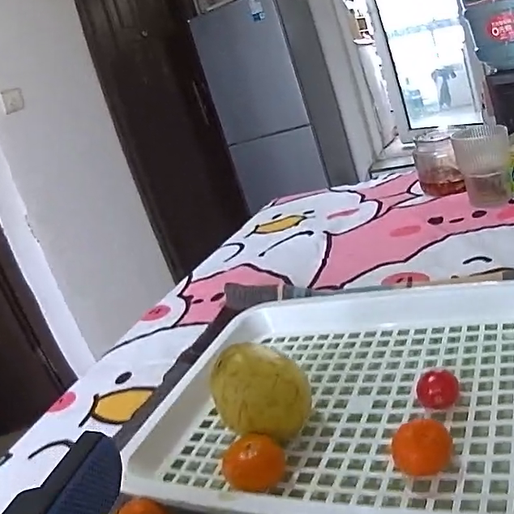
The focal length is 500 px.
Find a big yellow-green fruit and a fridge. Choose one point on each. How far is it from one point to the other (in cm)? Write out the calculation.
Big yellow-green fruit: at (260, 388), depth ≈ 32.6 cm
Fridge: at (260, 44), depth ≈ 229.0 cm
Difference in the image plane ≈ 135.4 cm
Depth difference = 229.0 − 32.6 = 196.4 cm
Total distance = √(difference in the image plane² + depth difference²) = √(135.4² + 196.4²) = 238.6 cm
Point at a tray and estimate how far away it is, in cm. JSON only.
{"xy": [363, 348], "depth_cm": 43.9}
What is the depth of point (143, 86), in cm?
215.7
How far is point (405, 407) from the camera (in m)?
0.355
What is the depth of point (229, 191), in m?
2.767
